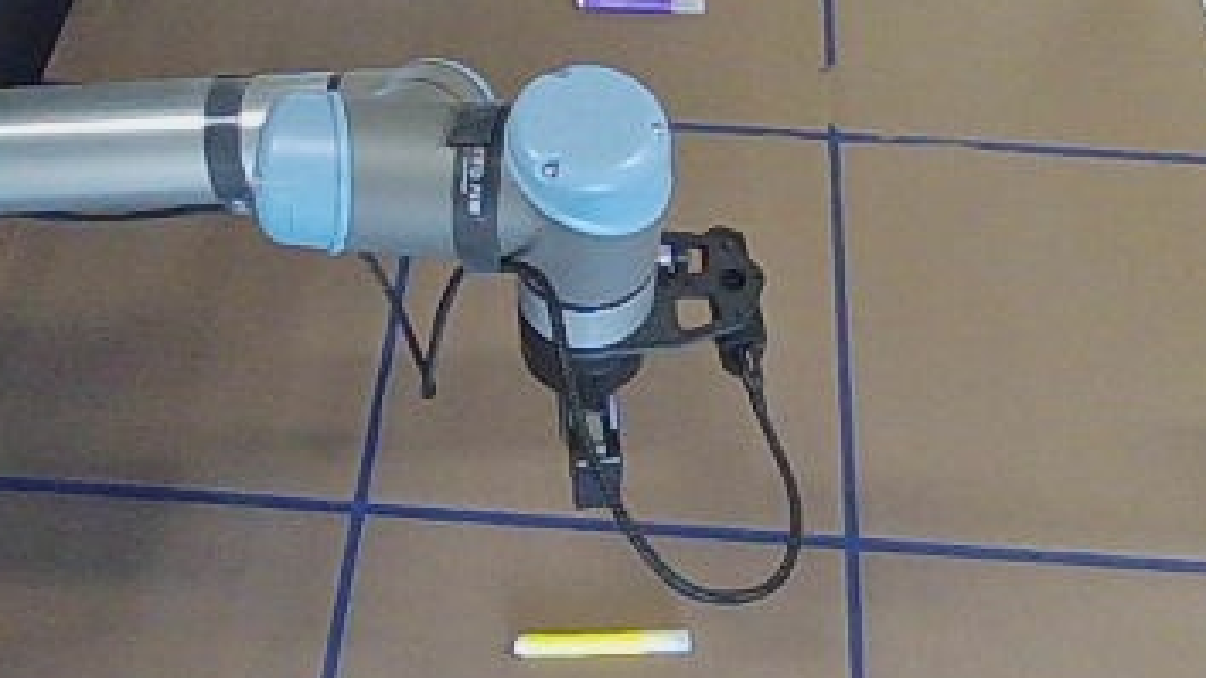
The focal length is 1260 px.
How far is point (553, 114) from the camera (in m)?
0.57
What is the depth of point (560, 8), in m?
1.33
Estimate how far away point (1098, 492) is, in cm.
103.1
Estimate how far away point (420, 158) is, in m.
0.58
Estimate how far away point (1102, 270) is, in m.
1.16
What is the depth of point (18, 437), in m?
1.06
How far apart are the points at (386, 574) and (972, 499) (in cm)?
47.7
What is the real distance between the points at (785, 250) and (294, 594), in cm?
51.5
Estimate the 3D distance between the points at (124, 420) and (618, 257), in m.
0.65
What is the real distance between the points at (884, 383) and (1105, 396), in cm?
18.9
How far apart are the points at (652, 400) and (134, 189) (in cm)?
50.8
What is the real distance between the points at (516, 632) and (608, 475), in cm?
31.4
